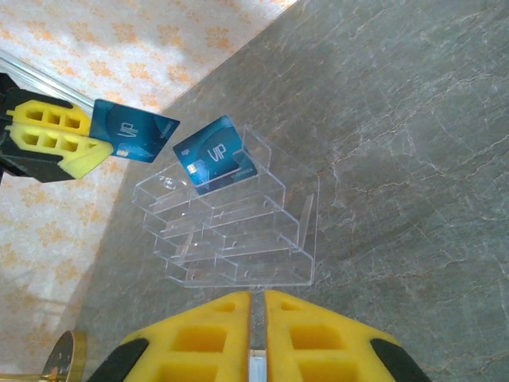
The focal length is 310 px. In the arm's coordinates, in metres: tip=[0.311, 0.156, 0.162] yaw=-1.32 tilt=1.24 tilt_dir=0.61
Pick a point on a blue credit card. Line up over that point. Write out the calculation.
Blue credit card: at (138, 133)
Going straight down, the gripper lands at: (442, 354)
Offset right in the image ~ -0.107 m
Offset up in the image ~ 0.140 m
Image right, in the arm's axes = (cos(yaw), sin(yaw)) = (cos(-1.32), sin(-1.32)) = (0.248, -0.969)
Image up, in the arm's axes = (-sin(yaw), cos(yaw)) = (0.969, 0.248)
Move = offset right * image right + offset up * image up = -0.107 * (0.248, -0.969) + 0.140 * (0.969, 0.248) = (0.109, 0.138) m
Goal = tip + move = (0.311, 0.156) + (0.109, 0.138) = (0.420, 0.294) m
Distance to move = sqrt(0.109**2 + 0.138**2) = 0.176 m
Lined up already (within 0.02 m)? 0.176 >= 0.02, so no
